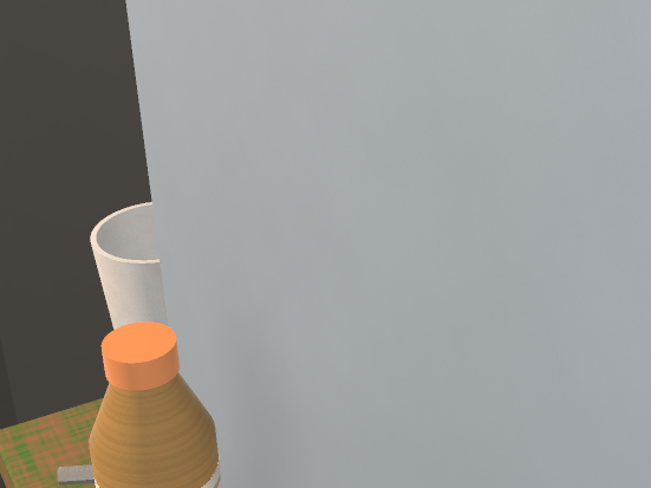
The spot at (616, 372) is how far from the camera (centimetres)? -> 36.2 cm.
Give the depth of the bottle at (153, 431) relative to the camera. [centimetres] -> 53.4 cm.
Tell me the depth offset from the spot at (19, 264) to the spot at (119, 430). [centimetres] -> -56.7 cm.
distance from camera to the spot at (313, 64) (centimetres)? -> 45.1 cm.
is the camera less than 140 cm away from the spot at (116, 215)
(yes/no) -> Yes.
